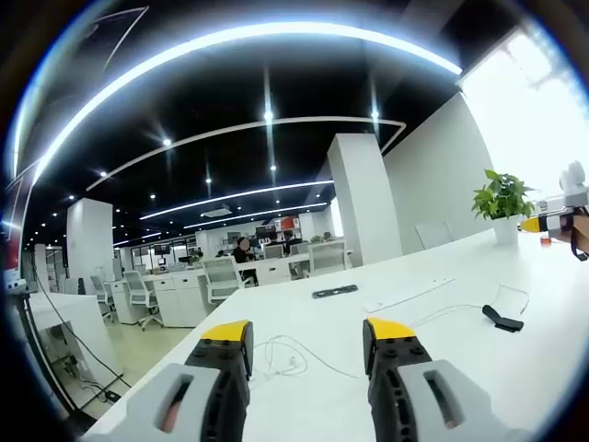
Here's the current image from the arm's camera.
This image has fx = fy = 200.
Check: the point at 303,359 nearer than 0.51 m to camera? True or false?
true
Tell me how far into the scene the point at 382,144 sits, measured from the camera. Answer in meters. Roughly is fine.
about 3.3 m
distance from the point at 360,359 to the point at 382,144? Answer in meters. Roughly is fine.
about 3.9 m
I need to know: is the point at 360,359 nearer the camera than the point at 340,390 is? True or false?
false
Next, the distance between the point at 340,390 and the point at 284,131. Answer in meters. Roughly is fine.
about 3.4 m
